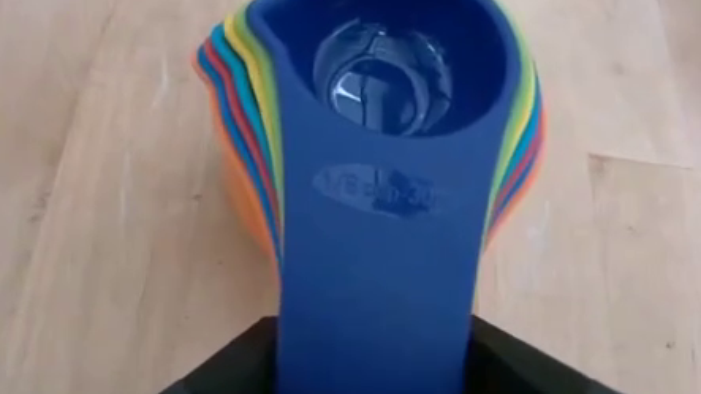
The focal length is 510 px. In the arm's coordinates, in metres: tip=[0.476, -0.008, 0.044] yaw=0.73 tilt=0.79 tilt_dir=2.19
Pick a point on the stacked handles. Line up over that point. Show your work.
Stacked handles: at (375, 340)
Where the gripper would land: (361, 336)
Gap right in the picture ≈ -0.003 m
Gap up in the picture ≈ -0.007 m
Picture right, in the arm's axes = (cos(yaw), sin(yaw)) = (cos(0.73), sin(0.73)) = (0.745, 0.667)
Picture up, in the arm's axes = (-sin(yaw), cos(yaw)) = (-0.667, 0.745)
Move = gap right · picture right + gap up · picture up = -0.003 · (0.745, 0.667) + (-0.007) · (-0.667, 0.745) = (0.002, -0.007) m
New position = tip + move = (0.476, -0.008) + (0.002, -0.007) = (0.478, -0.015) m
Distance to move = √(0.002² + (-0.007)²) = 0.007 m
Already lined up (within 0.02 m)? 0.007 < 0.02, so yes
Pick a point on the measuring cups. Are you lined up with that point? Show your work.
Measuring cups: at (382, 103)
Where the gripper would land: (361, 336)
Gap right in the picture ≈ 0.001 m
Gap up in the picture ≈ 0.043 m
Picture right, in the arm's axes = (cos(yaw), sin(yaw)) = (cos(0.73), sin(0.73)) = (0.745, 0.667)
Picture up, in the arm's axes = (-sin(yaw), cos(yaw)) = (-0.667, 0.745)
Move = gap right · picture right + gap up · picture up = 0.001 · (0.745, 0.667) + 0.043 · (-0.667, 0.745) = (-0.028, 0.033) m
New position = tip + move = (0.476, -0.008) + (-0.028, 0.033) = (0.448, 0.025) m
Distance to move = √((-0.028)² + 0.033²) = 0.043 m
Lined up (within 0.02 m)? 0.043 ≥ 0.02, so no
